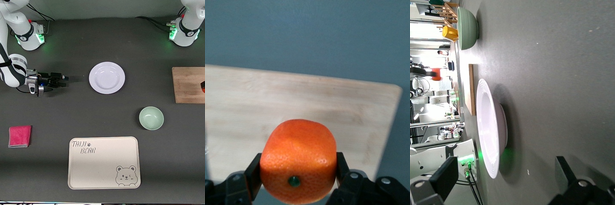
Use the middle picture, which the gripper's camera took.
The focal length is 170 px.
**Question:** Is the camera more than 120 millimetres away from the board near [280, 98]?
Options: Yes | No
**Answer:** Yes

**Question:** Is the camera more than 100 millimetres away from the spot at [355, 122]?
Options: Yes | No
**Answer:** Yes

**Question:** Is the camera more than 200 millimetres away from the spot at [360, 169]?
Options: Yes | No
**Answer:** Yes

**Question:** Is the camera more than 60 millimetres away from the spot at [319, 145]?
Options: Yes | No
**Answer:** Yes

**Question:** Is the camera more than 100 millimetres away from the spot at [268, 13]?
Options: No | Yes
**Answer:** Yes

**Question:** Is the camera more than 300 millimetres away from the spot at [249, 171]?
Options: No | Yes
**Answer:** No

